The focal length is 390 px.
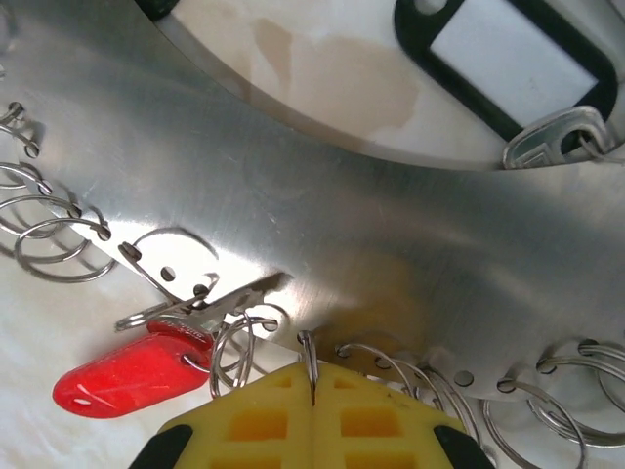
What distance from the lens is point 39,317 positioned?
0.115 meters

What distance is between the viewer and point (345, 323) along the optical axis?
0.096 metres

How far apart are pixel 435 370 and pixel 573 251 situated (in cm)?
4.2

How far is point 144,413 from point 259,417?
6.5cm

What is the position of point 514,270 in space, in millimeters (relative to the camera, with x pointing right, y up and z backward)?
(46, -7, -87)

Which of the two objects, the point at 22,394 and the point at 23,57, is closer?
the point at 23,57

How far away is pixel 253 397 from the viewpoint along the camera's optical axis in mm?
73

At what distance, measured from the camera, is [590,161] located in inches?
3.13

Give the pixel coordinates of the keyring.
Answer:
[310,363]

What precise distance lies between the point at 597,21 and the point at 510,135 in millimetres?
25

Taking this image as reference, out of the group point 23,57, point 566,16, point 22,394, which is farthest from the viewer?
point 22,394

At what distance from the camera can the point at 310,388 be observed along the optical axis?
77 mm

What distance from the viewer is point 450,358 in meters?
0.095

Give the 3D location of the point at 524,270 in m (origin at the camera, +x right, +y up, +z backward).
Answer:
(0.048, -0.007, -0.087)

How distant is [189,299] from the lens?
10.3cm

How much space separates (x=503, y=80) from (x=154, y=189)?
0.085 metres

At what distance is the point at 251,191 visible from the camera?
0.309ft

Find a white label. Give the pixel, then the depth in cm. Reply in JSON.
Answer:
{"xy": [508, 59], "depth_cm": 7.8}

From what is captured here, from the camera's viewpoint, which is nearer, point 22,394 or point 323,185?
point 323,185

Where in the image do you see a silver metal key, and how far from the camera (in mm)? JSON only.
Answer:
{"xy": [557, 147], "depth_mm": 80}
